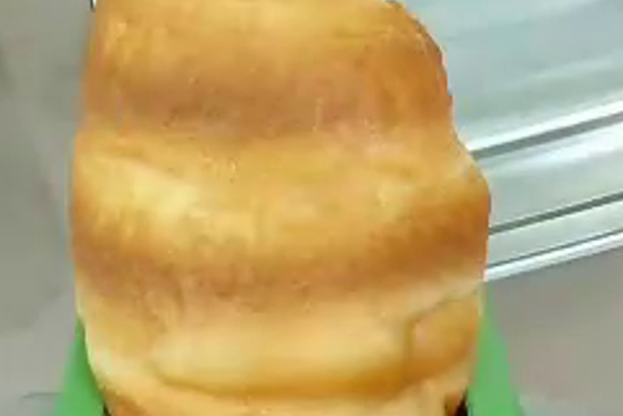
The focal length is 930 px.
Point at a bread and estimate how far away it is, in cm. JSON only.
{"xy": [277, 195], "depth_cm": 10.2}
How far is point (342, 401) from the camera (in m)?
0.10
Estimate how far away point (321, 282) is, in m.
0.10
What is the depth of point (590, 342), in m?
0.30
